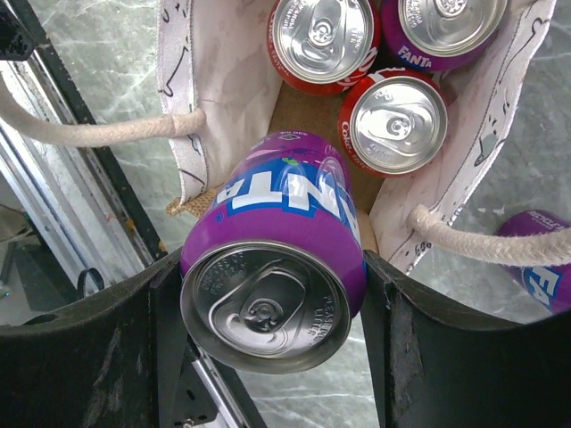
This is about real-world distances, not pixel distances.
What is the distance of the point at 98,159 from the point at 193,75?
0.224 m

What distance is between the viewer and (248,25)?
0.230m

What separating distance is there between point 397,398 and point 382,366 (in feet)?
0.047

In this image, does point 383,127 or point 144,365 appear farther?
point 383,127

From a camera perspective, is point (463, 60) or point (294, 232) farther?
point (463, 60)

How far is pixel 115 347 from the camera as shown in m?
0.070

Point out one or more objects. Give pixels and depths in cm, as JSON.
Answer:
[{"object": "loose Fanta can", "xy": [543, 283], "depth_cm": 24.6}, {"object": "purple Fanta can", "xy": [285, 205], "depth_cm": 11.0}]

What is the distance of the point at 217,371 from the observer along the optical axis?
0.410 metres

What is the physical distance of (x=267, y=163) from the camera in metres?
0.137

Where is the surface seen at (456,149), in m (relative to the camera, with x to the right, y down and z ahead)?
(0.094, -0.036, 0.200)

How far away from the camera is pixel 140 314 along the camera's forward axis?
8.5 cm

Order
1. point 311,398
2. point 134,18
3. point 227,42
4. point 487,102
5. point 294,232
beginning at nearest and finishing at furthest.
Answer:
point 294,232
point 487,102
point 227,42
point 134,18
point 311,398

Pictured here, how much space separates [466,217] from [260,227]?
0.281m

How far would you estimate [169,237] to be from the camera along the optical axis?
0.359 meters

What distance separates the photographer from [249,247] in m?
0.099

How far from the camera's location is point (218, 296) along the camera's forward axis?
10.6 centimetres

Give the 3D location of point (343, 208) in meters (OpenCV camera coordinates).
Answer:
(0.018, -0.001, 0.128)

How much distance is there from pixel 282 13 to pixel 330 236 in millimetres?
138
